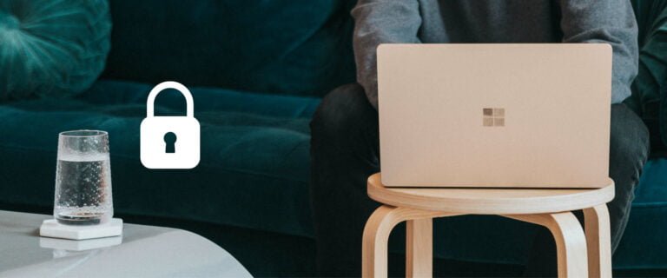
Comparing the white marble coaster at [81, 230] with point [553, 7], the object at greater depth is point [553, 7].
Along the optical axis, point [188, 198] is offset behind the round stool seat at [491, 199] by 3 feet.
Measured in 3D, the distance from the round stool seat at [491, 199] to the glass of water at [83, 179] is 2 feet.
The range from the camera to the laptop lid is 7 feet.
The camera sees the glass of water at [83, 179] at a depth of 6 feet.
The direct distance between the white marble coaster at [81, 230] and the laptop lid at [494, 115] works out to 2 feet.
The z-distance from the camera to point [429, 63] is 7 feet.
